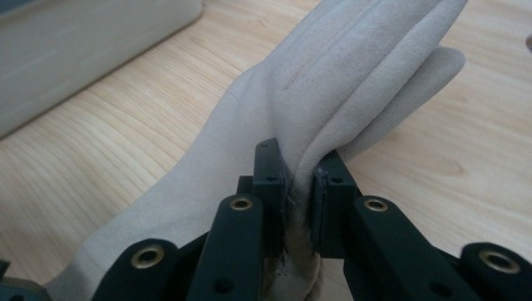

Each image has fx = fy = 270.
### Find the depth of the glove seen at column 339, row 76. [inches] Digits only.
3.2

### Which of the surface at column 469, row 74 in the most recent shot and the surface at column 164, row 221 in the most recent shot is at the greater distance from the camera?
surface at column 469, row 74 in the most recent shot

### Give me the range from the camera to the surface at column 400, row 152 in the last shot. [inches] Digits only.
7.0

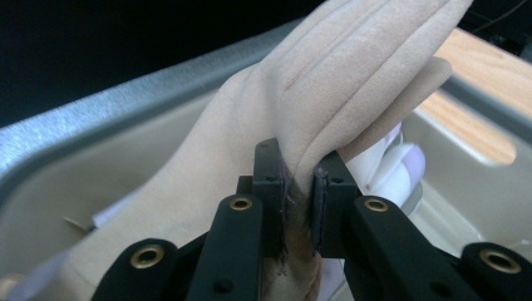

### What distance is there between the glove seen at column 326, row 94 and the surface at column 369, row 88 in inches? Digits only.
0.5

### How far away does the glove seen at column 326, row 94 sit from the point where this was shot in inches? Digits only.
3.3

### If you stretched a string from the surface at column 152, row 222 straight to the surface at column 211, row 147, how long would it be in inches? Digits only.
1.4

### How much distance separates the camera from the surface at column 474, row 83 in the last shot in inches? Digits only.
10.9

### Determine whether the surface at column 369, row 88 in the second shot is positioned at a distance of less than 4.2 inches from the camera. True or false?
True

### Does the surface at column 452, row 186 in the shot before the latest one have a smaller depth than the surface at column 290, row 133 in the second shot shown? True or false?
False

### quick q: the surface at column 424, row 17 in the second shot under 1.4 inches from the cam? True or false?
False

